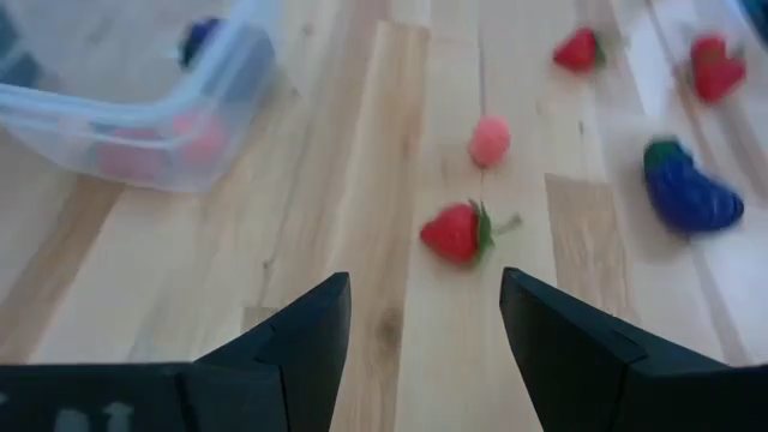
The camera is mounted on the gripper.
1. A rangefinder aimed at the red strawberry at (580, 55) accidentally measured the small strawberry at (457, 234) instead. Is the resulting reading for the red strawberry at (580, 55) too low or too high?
Too low
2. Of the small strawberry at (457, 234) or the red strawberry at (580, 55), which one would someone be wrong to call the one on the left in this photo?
The red strawberry
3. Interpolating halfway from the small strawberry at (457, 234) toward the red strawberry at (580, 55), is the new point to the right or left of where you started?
Right
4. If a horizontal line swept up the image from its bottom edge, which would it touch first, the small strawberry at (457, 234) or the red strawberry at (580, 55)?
The small strawberry
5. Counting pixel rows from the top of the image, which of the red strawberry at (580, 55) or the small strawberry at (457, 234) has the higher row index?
The small strawberry
